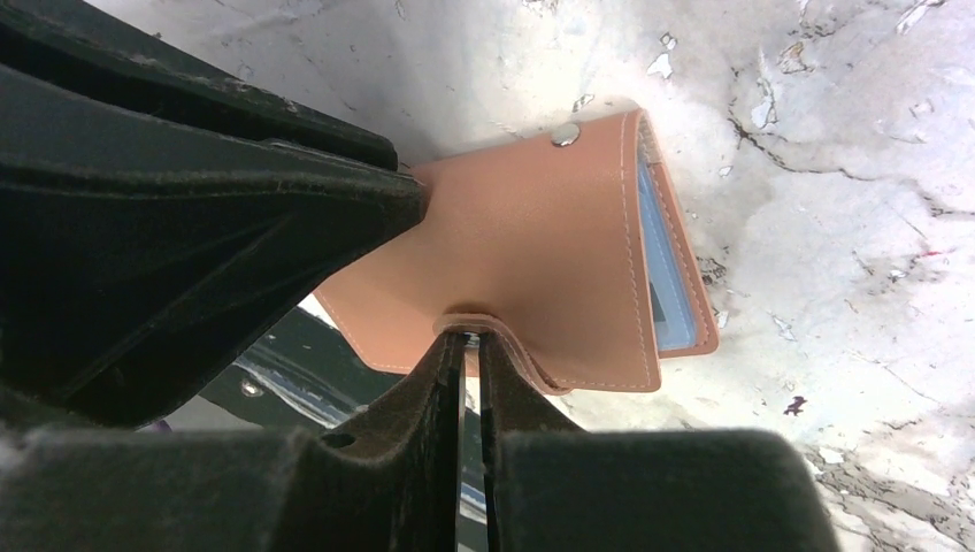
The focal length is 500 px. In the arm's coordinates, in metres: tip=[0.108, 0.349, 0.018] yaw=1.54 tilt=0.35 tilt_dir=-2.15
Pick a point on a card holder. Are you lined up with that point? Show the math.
Card holder: pixel (543, 258)
Spot straight below the gripper: (490, 302)
Error right in the image ~ 0.019 m
Error up in the image ~ 0.033 m
Image right, in the arm's axes = (cos(yaw), sin(yaw)) = (cos(1.54), sin(1.54)) = (0.031, 1.000)
Image up, in the arm's axes = (-sin(yaw), cos(yaw)) = (-1.000, 0.031)
Move = error right * image right + error up * image up = 0.019 * (0.031, 1.000) + 0.033 * (-1.000, 0.031) = (-0.032, 0.020) m
Target = tip + move = (0.108, 0.349) + (-0.032, 0.020) = (0.076, 0.369) m
Length of the move = sqrt((-0.032)**2 + 0.020**2) = 0.038 m
Lined up (within 0.02 m)? 0.038 >= 0.02, so no
